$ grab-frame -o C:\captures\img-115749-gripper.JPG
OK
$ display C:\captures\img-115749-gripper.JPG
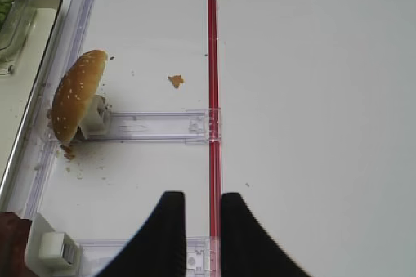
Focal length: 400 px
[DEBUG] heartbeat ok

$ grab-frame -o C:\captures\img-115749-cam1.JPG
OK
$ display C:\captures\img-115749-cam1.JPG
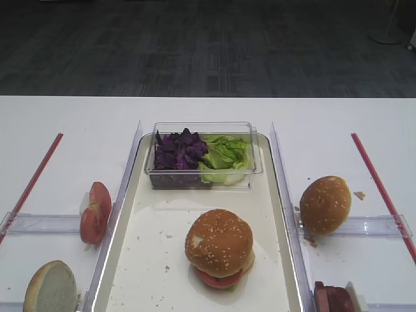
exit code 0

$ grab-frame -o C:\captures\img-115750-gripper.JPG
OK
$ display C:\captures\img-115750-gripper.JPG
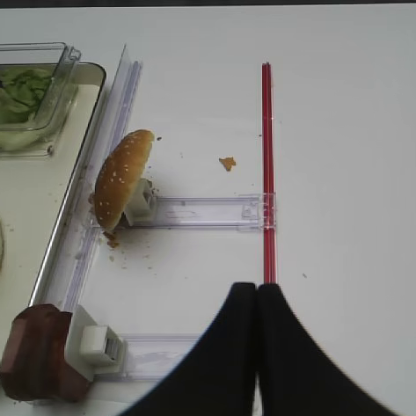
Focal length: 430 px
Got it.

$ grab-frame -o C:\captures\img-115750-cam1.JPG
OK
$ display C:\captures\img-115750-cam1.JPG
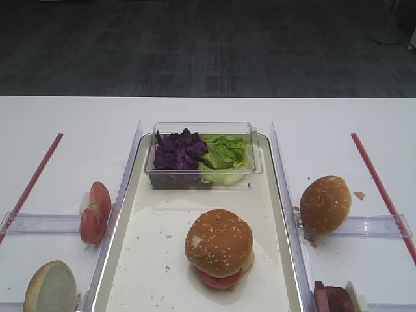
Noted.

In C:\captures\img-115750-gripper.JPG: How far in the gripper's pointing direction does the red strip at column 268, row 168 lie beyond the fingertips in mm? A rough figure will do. 323 mm.
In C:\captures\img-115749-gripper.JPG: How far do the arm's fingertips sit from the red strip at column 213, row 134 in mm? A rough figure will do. Around 283 mm, I'd say.
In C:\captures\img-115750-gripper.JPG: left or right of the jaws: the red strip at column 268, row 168 Right!
